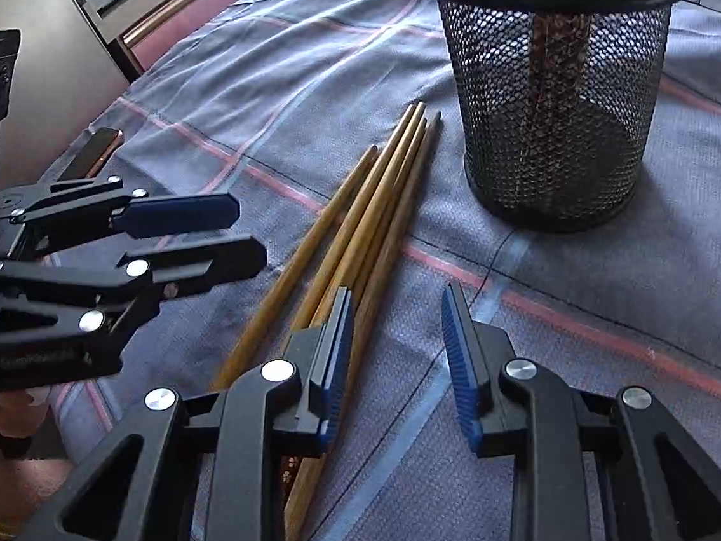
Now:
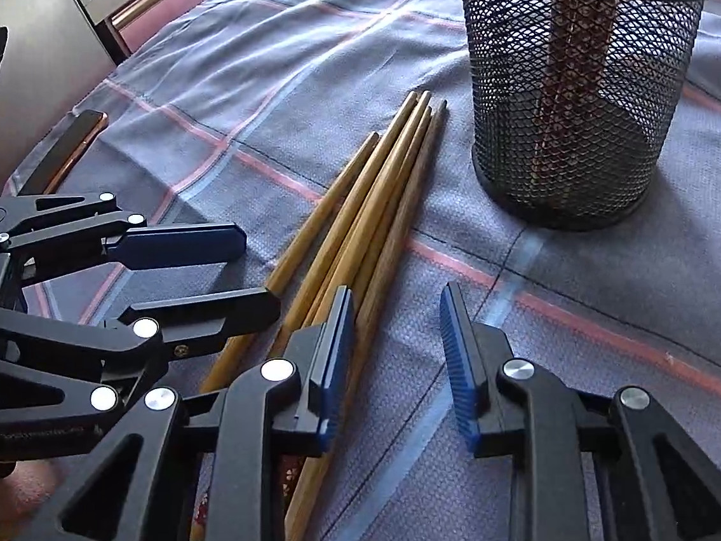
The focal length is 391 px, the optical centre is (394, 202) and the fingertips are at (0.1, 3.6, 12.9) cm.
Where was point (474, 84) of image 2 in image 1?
[460, 98]
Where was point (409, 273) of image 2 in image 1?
[403, 276]
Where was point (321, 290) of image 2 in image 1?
[323, 295]
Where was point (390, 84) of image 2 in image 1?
[389, 98]
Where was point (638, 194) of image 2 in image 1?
[622, 196]
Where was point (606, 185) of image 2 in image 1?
[588, 188]
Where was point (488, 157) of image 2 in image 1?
[476, 165]
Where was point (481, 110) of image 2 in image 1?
[467, 122]
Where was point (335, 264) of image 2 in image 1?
[338, 269]
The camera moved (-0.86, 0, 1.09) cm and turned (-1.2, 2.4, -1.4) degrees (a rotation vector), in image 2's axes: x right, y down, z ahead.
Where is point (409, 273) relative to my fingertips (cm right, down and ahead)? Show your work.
Same point in image 1: (403, 276)
Lens distortion: small
Without the rotation = (403, 276) rotated by (1.2, -2.4, 1.4) degrees = (385, 268)
Parallax in x = 385 - 409 = -24 px
Pixels from centre = 385 - 394 = -9 px
Depth = (focal length * move right - pixels from centre * move ahead) / parallax = (391 * (-0.86) - (-9) * 1.09) / (-24) = (-336.26 - (-9.81)) / (-24) = -326.45 / (-24) = 13.6 cm
Right of the camera = (x - centre x) * depth / focal length = (409 - 394) * 13.6 / 391 = 0.5 cm
Down from the camera = (y - centre y) * depth / focal length = (273 - 202) * 13.6 / 391 = 2.5 cm
From the fingertips = (right, down, depth) - fingertips = (0.5, 2.5, 13.6) - (0.1, 3.6, 12.9) = (0.4, -1.1, 0.7) cm
Between the fingers? maybe
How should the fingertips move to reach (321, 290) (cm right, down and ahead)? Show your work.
Same point in image 1: (323, 295)
Lens distortion: small
Without the rotation = (323, 295) rotated by (1.2, -2.4, 1.4) degrees = (304, 285)
Parallax in x = 304 - 321 = -17 px
Pixels from centre = 304 - 394 = -90 px
Depth = (focal length * move right - pixels from centre * move ahead) / parallax = (391 * (-0.86) - (-90) * 1.09) / (-17) = (-336.26 - (-98.1)) / (-17) = -238.16 / (-17) = 14.0 cm
Right of the camera = (x - centre x) * depth / focal length = (321 - 394) * 14.0 / 391 = -2.6 cm
Down from the camera = (y - centre y) * depth / focal length = (290 - 202) * 14.0 / 391 = 3.2 cm
From the fingertips = (right, down, depth) - fingertips = (-2.6, 3.2, 14.0) - (0.1, 3.6, 12.9) = (-2.7, -0.4, 1.1) cm
Between the fingers? maybe
